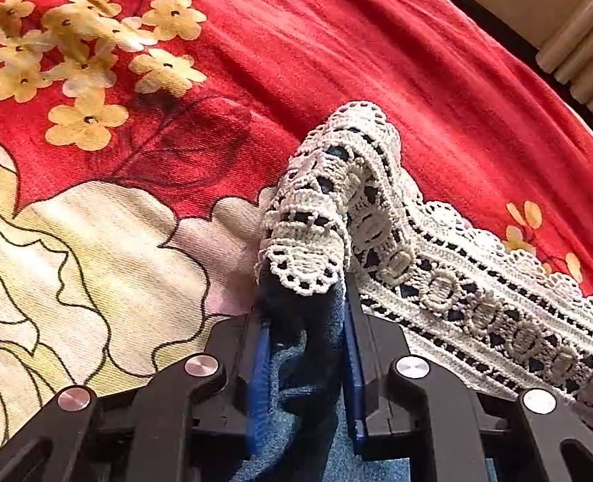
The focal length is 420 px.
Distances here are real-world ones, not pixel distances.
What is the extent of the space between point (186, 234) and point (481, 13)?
1425 millimetres

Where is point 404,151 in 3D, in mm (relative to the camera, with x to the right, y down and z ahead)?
(44, -36, 163)

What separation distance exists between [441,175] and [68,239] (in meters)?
0.14

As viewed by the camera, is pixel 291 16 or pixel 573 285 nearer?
pixel 573 285

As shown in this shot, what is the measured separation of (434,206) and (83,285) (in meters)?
0.12

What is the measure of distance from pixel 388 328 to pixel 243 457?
0.05 metres

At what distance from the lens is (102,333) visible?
10.7 cm

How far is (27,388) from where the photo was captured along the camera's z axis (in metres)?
0.09

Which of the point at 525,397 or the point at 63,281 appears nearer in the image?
the point at 525,397

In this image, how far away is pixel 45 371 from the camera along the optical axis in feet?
0.32

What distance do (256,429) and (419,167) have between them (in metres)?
0.12

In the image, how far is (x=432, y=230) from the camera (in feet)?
0.46

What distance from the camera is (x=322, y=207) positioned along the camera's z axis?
10.7 centimetres

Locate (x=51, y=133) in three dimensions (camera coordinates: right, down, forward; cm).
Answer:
(-8.8, -3.6, 12.7)

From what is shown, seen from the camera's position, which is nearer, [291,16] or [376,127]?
[376,127]

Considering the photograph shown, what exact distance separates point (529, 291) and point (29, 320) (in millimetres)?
161

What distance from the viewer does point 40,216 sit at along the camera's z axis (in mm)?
114

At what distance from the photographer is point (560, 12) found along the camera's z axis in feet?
3.21

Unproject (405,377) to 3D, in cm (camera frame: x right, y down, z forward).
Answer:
(2.1, 2.7, 7.7)

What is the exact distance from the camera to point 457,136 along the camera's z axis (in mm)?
189

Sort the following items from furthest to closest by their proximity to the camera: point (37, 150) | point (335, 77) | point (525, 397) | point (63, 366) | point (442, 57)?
point (442, 57)
point (335, 77)
point (37, 150)
point (63, 366)
point (525, 397)

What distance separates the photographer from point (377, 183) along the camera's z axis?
0.12 metres

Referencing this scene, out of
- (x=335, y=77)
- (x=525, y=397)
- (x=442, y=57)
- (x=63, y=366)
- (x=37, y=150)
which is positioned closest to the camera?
(x=525, y=397)
